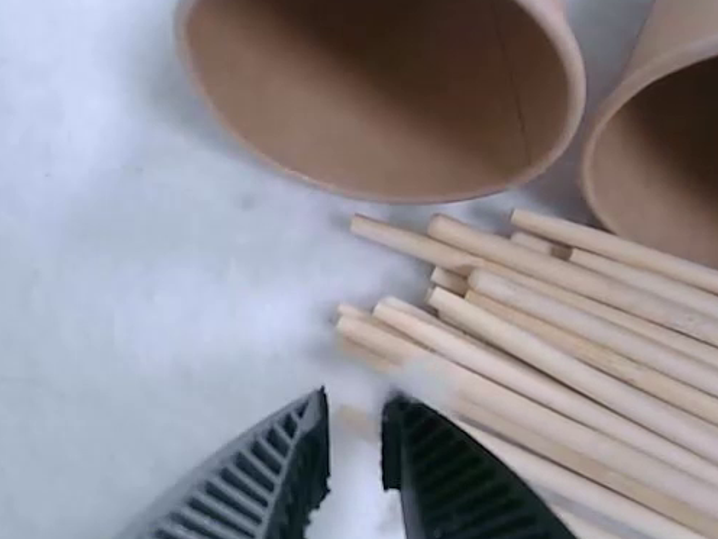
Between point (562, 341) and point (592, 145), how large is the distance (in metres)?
0.041

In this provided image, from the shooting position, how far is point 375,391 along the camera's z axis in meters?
0.146

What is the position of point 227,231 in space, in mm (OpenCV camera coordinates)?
(-31, -9, 155)

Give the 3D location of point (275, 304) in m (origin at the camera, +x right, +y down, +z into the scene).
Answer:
(-0.019, 0.008, 0.151)

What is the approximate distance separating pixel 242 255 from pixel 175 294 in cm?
1.8

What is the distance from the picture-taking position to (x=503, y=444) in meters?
0.136

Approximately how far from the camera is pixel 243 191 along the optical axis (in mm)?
158

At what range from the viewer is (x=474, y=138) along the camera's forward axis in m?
0.150

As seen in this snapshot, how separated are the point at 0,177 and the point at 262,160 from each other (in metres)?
0.065

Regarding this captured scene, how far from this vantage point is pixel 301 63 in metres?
0.154

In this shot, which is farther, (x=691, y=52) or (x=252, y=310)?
(x=252, y=310)

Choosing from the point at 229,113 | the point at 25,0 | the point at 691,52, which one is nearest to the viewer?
the point at 691,52

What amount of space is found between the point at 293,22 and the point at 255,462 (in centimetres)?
9.9

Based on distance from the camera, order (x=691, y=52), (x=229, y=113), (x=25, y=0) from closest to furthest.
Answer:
1. (x=691, y=52)
2. (x=229, y=113)
3. (x=25, y=0)

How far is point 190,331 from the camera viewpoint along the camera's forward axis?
149 mm

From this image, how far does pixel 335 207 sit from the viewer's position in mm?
157

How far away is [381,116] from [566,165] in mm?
48

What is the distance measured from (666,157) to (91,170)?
13.9cm

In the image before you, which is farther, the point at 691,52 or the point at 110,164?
the point at 110,164

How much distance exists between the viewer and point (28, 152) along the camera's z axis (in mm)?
160

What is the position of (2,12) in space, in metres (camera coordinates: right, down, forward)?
(-0.091, -0.066, 0.170)

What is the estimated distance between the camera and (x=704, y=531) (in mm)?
132

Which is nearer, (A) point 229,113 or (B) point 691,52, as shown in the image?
(B) point 691,52
